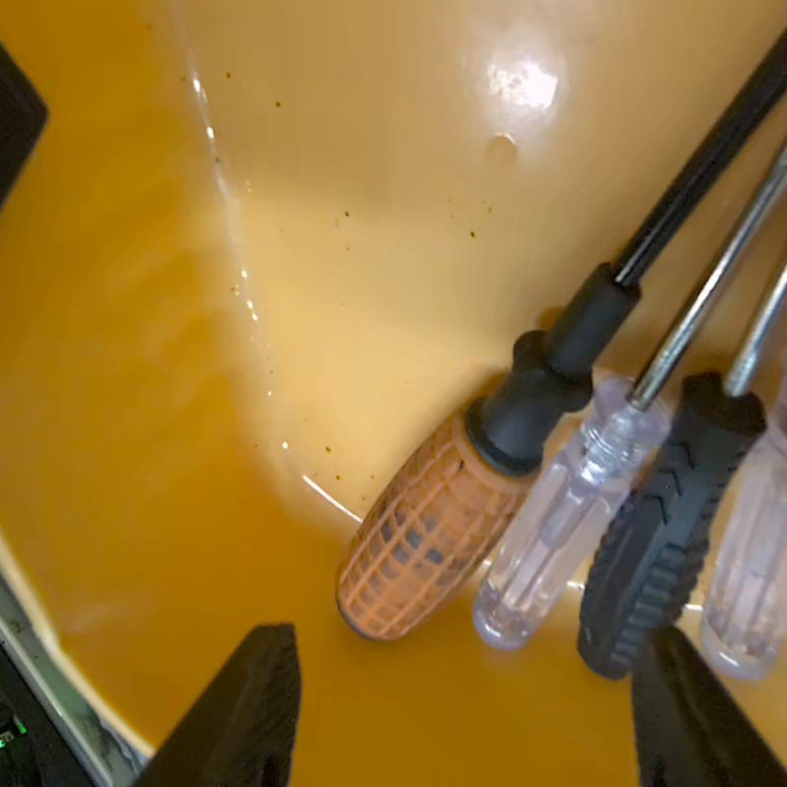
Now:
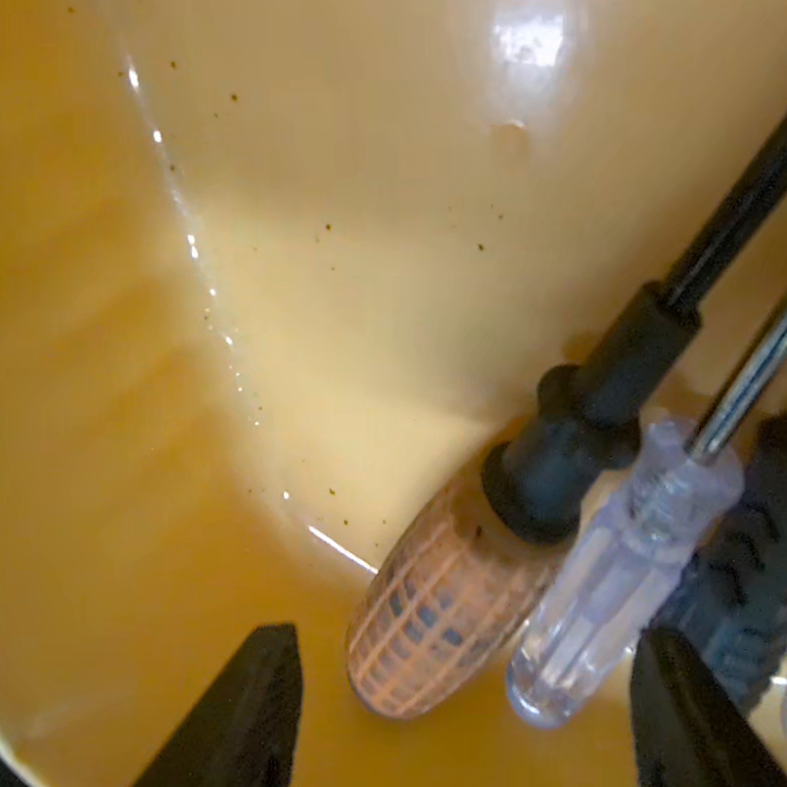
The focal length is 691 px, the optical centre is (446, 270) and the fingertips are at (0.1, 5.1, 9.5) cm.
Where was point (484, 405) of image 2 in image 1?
[466, 366]
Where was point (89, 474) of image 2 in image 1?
[122, 414]
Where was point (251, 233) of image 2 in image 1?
[280, 217]
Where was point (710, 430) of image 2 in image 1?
[645, 383]
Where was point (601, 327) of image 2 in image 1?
[565, 299]
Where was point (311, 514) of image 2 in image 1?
[306, 467]
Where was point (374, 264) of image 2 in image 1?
[385, 244]
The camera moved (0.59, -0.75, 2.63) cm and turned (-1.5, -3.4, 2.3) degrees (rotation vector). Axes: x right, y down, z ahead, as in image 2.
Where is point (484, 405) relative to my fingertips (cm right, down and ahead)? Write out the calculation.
Same point in image 1: (466, 366)
Lens distortion: small
With the camera's turn undone = (466, 366) rotated by (1.5, 3.4, -2.3) degrees = (510, 346)
Shift in y = 346 - 405 = -59 px
Pixels from centre = 346 - 270 = 76 px
Depth = (focal length * move down - pixels from centre * move ahead) / shift = (691 * (-0.75) - 76 * 2.63) / (-59) = (-518.25 - 199.88) / (-59) = -718.13 / (-59) = 12.2 cm
Right of the camera ≈ 0.7 cm
Down from the camera ≈ 2.2 cm
From the fingertips = (right, down, depth) - fingertips = (0.7, 2.2, 12.2) - (0.1, 5.1, 9.5) = (0.6, -2.9, 2.7) cm
Between the fingers? no
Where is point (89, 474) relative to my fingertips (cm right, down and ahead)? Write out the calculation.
Same point in image 1: (122, 414)
Lens distortion: small
With the camera's turn undone = (122, 414) rotated by (1.5, 3.4, -2.3) degrees = (178, 404)
Shift in x = 178 - 89 = 89 px
Pixels from centre = 178 - 446 = -268 px
Depth = (focal length * move right - pixels from centre * move ahead) / shift = (691 * 0.59 - (-268) * 2.63) / 89 = (407.69 - (-704.84)) / 89 = 1112.53 / 89 = 12.5 cm
Right of the camera ≈ -6.5 cm
Down from the camera ≈ 3.5 cm
From the fingertips = (right, down, depth) - fingertips = (-6.5, 3.5, 12.5) - (0.1, 5.1, 9.5) = (-6.6, -1.6, 3.0) cm
Between the fingers? no
